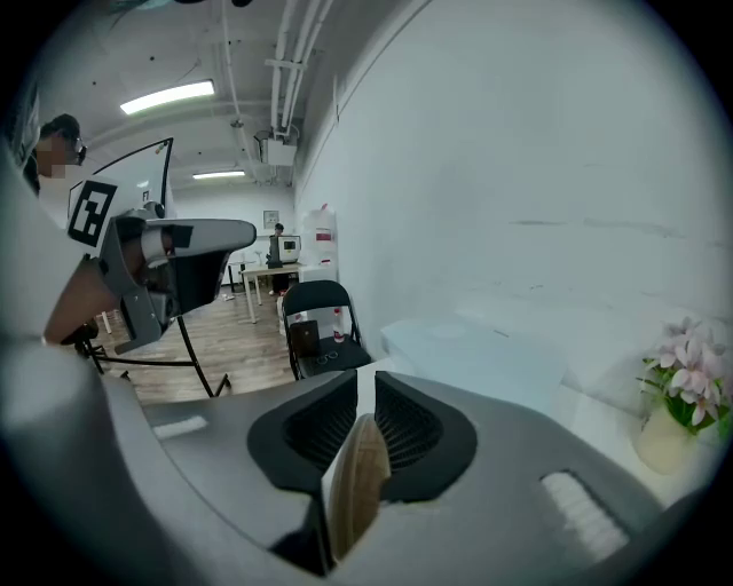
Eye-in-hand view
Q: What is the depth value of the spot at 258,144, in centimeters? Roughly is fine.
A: 201cm
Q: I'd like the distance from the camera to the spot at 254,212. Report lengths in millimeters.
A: 3801mm
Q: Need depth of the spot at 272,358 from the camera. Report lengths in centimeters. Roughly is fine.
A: 138cm
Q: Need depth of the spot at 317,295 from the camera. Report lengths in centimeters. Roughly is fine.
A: 106cm
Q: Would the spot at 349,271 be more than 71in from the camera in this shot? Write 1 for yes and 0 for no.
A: 0
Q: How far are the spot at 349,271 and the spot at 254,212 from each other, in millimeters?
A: 4287mm
